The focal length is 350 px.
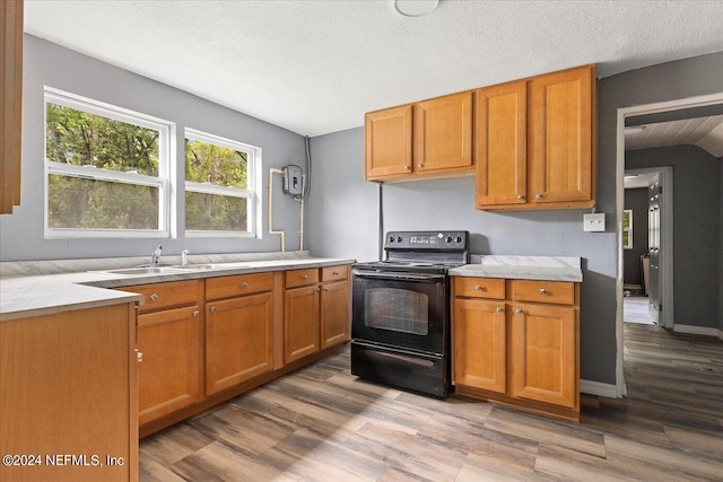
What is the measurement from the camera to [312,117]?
3.46 m

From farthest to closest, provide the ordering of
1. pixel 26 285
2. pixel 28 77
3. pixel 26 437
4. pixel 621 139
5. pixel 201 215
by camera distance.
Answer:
pixel 201 215 > pixel 621 139 > pixel 28 77 > pixel 26 285 > pixel 26 437

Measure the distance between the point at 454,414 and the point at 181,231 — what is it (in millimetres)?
2415

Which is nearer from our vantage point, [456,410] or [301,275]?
[456,410]

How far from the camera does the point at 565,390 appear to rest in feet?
7.01

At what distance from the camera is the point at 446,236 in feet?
10.1

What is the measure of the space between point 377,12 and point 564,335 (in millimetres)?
2126

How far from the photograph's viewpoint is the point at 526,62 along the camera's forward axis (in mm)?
2334

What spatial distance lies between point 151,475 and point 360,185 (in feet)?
9.29

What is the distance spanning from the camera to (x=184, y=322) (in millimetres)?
2102

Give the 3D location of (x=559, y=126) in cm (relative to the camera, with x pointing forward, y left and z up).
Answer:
(241, -135, 78)

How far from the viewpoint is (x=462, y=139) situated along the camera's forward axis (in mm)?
2758

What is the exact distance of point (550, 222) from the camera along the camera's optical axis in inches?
108

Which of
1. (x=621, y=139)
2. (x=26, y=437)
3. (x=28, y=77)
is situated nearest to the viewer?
(x=26, y=437)

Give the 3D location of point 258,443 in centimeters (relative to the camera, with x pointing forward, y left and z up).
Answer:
(193, 56, -110)

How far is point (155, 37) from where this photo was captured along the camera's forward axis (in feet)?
6.80

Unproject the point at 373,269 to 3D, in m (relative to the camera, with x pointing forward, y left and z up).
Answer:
(2.77, -0.09, -0.22)

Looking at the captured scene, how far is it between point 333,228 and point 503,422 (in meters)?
2.46

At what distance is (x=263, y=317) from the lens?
2.62 metres

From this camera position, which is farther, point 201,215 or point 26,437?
point 201,215

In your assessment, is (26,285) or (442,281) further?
(442,281)

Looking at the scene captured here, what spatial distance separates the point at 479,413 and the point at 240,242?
2433 mm

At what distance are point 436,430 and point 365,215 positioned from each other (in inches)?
85.3
